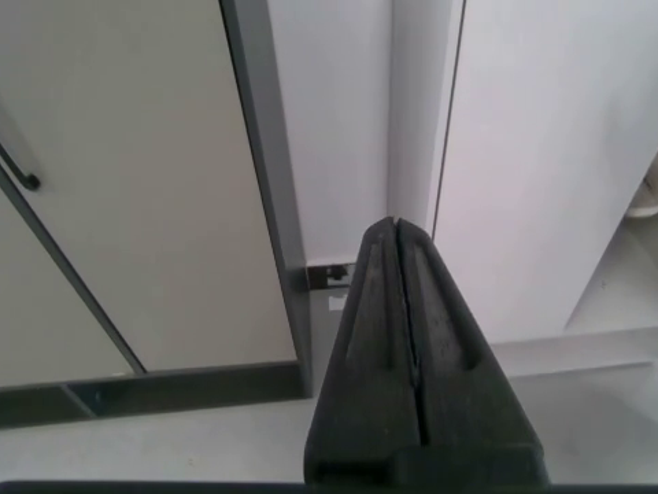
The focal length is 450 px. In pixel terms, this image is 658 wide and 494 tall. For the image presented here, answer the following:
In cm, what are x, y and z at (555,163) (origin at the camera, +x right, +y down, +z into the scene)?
(28.5, -10.4, 53.9)

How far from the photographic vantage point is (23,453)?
0.909m

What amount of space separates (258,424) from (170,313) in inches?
14.26

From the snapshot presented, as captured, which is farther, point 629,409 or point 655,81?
point 629,409

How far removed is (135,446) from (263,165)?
27.82 inches

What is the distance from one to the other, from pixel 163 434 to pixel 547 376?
0.835 metres

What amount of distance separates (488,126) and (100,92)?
0.399 m

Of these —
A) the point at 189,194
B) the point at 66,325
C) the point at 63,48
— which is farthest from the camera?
the point at 66,325

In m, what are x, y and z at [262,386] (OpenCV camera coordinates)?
(-0.135, 0.289, 0.928)

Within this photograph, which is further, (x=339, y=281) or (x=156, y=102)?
(x=339, y=281)

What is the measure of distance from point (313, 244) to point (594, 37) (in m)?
0.733

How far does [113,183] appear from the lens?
51.4 cm

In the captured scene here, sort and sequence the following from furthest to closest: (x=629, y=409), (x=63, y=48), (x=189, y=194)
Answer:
1. (x=629, y=409)
2. (x=189, y=194)
3. (x=63, y=48)

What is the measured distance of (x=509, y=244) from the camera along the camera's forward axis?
64.2 cm

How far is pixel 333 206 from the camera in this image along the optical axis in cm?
98.0

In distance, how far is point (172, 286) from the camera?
0.645m

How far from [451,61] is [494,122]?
92mm

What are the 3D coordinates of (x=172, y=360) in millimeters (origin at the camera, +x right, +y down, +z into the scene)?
(-271, 198, 790)

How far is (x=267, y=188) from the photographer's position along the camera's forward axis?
53.0cm

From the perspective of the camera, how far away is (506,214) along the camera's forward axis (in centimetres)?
59.5

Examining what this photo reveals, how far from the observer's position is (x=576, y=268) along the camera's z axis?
2.302ft

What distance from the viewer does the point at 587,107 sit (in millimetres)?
482

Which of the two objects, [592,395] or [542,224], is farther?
[592,395]
